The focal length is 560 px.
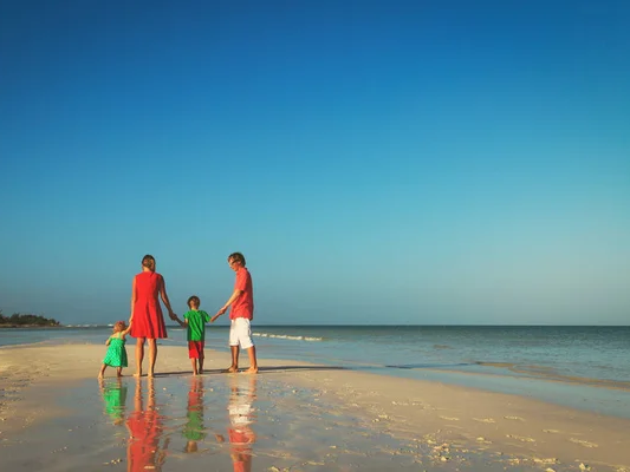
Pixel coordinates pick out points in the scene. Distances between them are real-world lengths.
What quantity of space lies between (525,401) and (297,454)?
4711 millimetres

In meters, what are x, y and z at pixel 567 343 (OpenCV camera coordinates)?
(16.88, 7.24, 38.17)

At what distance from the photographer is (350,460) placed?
408 cm

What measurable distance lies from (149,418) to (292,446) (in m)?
1.72

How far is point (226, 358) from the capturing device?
50.6ft

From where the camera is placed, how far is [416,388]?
876 cm

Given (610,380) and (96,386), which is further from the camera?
(610,380)

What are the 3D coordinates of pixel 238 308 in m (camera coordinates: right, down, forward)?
(-1.43, 1.36, 10.50)

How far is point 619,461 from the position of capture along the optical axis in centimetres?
446

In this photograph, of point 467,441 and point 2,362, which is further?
point 2,362

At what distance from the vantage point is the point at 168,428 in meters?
4.91

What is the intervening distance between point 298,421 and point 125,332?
198 inches

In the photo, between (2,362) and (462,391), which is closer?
(462,391)

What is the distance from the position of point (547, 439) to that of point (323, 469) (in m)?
2.47

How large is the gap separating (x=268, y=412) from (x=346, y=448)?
5.72ft

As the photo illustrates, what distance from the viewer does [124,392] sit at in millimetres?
7400

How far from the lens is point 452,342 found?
36.5 meters

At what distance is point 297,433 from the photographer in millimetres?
4950

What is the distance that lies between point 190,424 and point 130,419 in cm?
63

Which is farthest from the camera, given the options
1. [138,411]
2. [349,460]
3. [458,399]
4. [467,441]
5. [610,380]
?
[610,380]

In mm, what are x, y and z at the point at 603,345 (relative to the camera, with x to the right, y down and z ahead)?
(19104, 7265, 37952)

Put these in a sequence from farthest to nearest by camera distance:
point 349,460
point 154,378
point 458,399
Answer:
point 154,378 → point 458,399 → point 349,460

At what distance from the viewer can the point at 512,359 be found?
19369 millimetres
